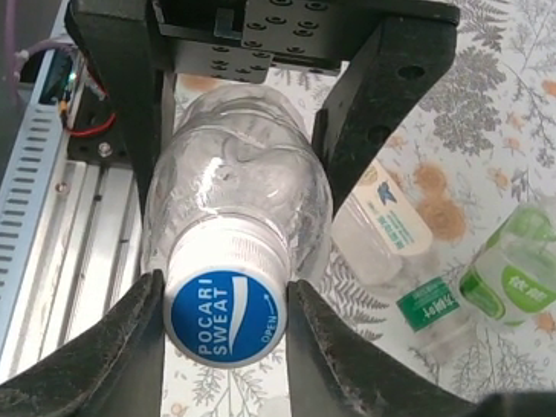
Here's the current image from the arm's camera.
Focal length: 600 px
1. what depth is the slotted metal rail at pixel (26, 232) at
492 mm.
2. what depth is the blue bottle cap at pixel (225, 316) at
136 mm.
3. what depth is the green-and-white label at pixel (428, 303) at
458 mm.
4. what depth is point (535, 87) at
640 mm.
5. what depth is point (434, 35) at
172 mm.
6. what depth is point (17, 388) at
77 mm.
